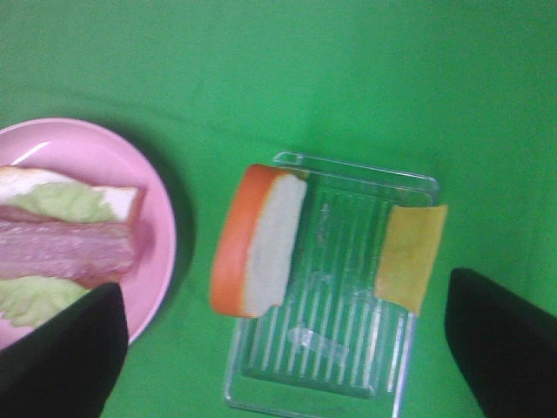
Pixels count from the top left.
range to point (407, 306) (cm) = 34.0
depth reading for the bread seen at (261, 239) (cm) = 26.2
